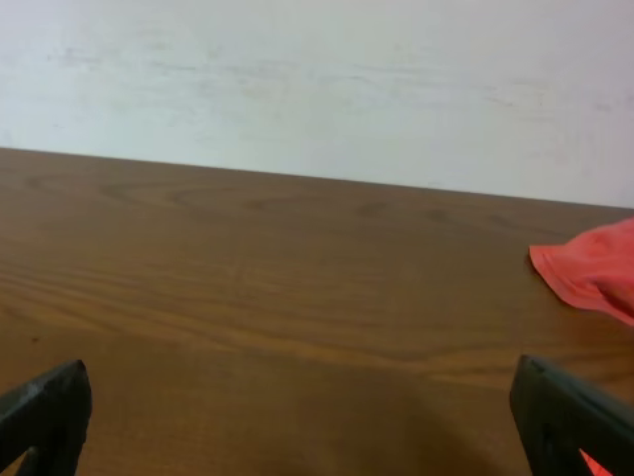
further back: the spot at pixel (420,344) or the spot at pixel (530,183): spot at pixel (530,183)
further back: the spot at pixel (558,136) or the spot at pixel (258,242): spot at pixel (558,136)
camera range to the spot at pixel (69,234) (centimetres): 44
the spot at pixel (348,42) depth from viewpoint (centimetres): 50
camera depth of the spot at pixel (449,24) (centimetres): 48
